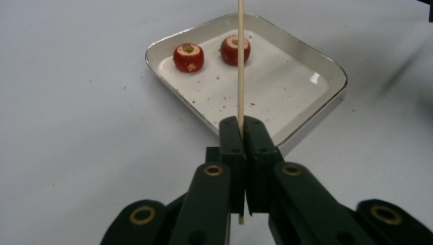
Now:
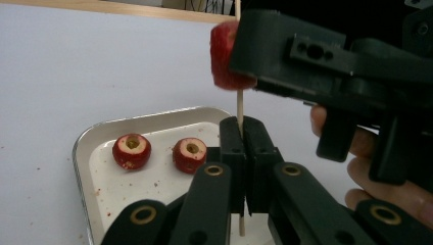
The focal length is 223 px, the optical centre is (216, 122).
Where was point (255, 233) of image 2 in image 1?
[309, 92]
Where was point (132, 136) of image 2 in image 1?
[185, 44]
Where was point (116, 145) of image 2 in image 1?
[176, 52]
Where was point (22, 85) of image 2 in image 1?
[75, 37]
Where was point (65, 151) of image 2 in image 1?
[137, 73]
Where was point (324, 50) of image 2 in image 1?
moved
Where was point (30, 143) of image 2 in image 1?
[108, 73]
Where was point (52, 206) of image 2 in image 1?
[150, 106]
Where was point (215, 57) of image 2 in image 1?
moved
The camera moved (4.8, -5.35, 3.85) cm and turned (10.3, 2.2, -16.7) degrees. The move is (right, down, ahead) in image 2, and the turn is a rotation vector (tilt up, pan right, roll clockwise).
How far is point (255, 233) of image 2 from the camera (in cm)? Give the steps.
Same point in image 1: (309, 92)
Lens distortion: small
Without the rotation = (309, 92) rotated by (-10.3, -2.2, 16.7) degrees = (298, 158)
Disparity in y = 158 - 233 = -75 px
Pixels from centre = 158 - 122 = 36 px
Depth = (focal length · move down - pixels from centre · move ahead) / disparity = (223 · (-5.35) - 36 · 3.85) / (-75) = (-1193.05 - 138.6) / (-75) = -1331.65 / (-75) = 17.8 cm
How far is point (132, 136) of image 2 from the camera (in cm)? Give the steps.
Same point in image 1: (185, 44)
Lens distortion: small
Without the rotation = (185, 44) rotated by (-10.3, -2.2, 16.7) degrees = (195, 80)
Disparity in x = 195 - 132 = 63 px
Pixels from centre = 195 - 216 = -21 px
Depth = (focal length · move right - pixels from centre · move ahead) / disparity = (223 · 4.8 - (-21) · 3.85) / 63 = (1070.4 - (-80.85)) / 63 = 1151.25 / 63 = 18.3 cm
